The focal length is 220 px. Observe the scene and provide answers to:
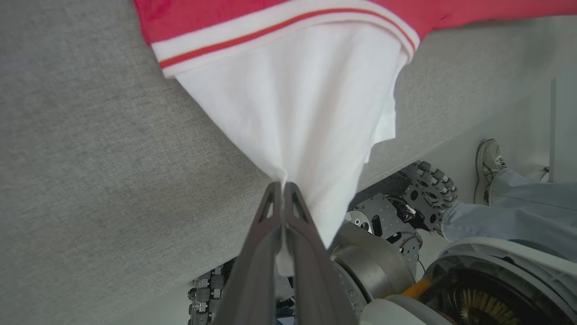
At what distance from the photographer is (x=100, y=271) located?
12.7 cm

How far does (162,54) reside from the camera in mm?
108

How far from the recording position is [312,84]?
11.8 centimetres

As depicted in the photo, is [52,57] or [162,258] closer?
[52,57]

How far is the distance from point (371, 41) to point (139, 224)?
174 mm

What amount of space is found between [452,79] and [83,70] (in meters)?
0.299

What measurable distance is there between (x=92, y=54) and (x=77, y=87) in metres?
0.018

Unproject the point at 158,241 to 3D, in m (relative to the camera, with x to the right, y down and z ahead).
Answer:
(-0.083, 0.045, 0.139)

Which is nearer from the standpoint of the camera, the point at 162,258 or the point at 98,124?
the point at 98,124

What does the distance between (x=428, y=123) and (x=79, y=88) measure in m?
0.269

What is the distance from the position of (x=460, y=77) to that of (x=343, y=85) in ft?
0.638

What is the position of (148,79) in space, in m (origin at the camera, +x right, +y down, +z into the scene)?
(-0.076, -0.049, 0.118)

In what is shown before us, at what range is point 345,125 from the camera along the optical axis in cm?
11.7

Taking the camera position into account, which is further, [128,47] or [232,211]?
[232,211]

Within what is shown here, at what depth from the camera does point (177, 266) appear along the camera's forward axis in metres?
0.148

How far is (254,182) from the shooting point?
15.8 centimetres

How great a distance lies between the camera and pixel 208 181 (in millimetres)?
144

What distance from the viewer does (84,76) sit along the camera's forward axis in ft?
0.346

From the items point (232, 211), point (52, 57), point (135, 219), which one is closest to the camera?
point (52, 57)

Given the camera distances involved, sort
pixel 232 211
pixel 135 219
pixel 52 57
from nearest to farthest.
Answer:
pixel 52 57, pixel 135 219, pixel 232 211

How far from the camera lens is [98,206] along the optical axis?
0.396 feet

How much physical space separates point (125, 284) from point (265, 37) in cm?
17.2

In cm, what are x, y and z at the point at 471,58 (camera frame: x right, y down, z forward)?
(19.7, -12.2, 23.2)
